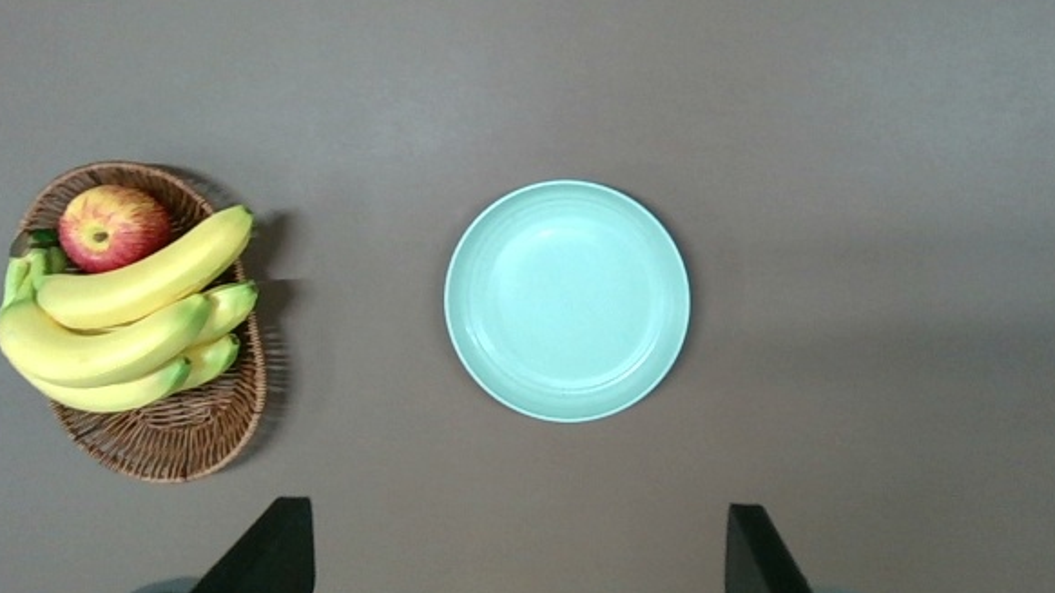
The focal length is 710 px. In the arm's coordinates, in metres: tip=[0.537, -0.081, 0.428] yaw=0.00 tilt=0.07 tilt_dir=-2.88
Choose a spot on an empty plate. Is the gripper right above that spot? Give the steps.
Empty plate: at (570, 300)
Spot straight below the gripper: (590, 297)
Offset right in the image ≈ -0.018 m
Offset up in the image ≈ -0.002 m
Image right, in the arm's axes = (cos(yaw), sin(yaw)) = (cos(0.00), sin(0.00)) = (1.000, 0.000)
Image up, in the arm's axes = (-sin(yaw), cos(yaw)) = (0.000, 1.000)
Move = offset right · image right + offset up · image up = -0.018 · (1.000, 0.000) + (-0.002) · (0.000, 1.000) = (-0.018, -0.002) m
Goal = tip + move = (0.537, -0.081) + (-0.018, -0.002) = (0.519, -0.083) m
Length of the move = √((-0.018)² + (-0.002)²) = 0.018 m
Lined up (within 0.02 m)? 0.018 < 0.02, so yes
